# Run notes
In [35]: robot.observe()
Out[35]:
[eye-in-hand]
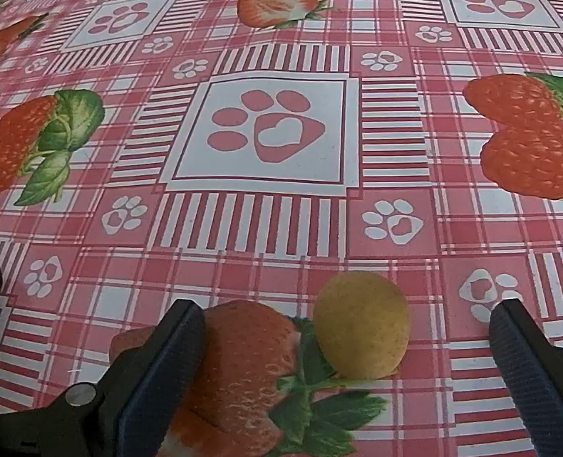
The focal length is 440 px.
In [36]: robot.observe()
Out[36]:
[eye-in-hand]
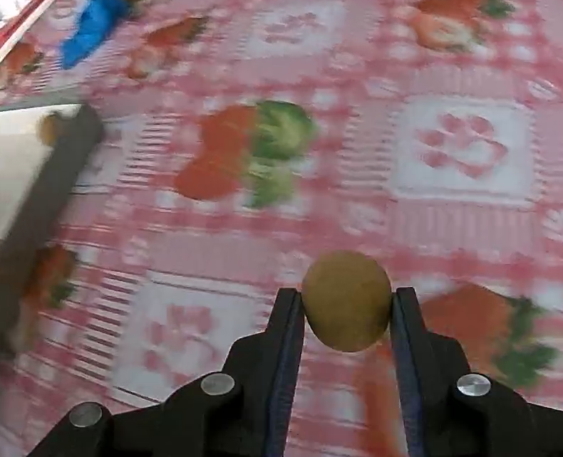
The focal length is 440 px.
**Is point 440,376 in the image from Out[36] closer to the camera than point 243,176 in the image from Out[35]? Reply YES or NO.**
YES

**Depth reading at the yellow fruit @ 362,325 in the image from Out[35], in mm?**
104mm

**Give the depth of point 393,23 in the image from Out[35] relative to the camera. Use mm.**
215mm

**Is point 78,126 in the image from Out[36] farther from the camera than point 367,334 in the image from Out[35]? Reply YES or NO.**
YES

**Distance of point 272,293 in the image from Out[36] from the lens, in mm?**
205mm

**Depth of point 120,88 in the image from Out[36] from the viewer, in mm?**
350mm

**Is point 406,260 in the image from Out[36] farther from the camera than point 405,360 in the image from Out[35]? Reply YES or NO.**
YES

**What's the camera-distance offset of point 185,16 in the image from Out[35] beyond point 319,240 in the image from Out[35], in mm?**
111mm

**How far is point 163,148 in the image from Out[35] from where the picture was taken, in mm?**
178mm

